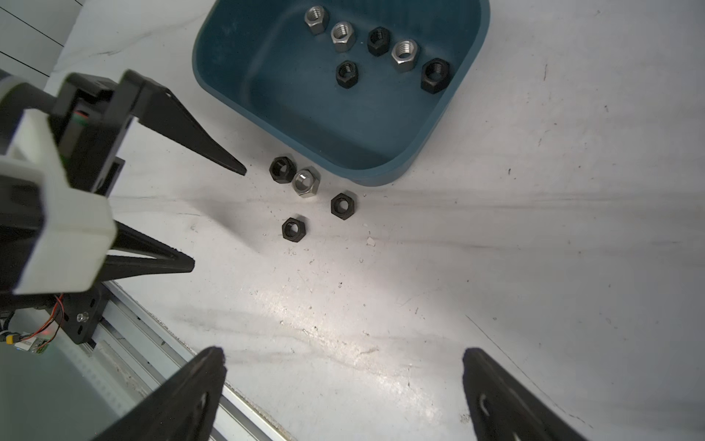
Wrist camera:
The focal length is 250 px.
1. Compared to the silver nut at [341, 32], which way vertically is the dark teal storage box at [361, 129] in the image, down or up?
down
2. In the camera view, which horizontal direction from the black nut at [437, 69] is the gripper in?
left
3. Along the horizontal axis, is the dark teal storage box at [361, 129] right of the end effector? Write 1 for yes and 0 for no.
1
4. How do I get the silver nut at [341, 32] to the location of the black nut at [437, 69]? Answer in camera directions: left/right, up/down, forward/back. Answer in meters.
0.09 m to the right / 0.06 m down / 0.04 m back
